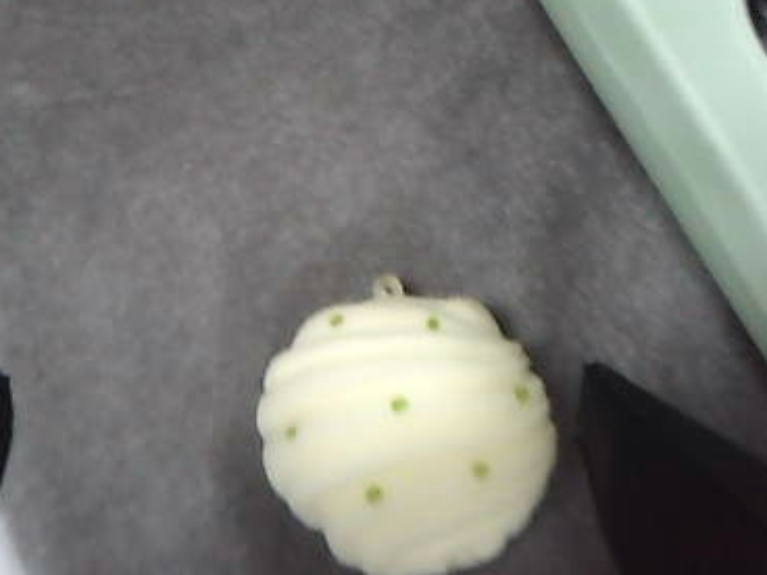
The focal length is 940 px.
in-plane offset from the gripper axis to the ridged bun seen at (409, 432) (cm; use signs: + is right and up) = [2, -3]
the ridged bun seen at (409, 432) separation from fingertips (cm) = 5
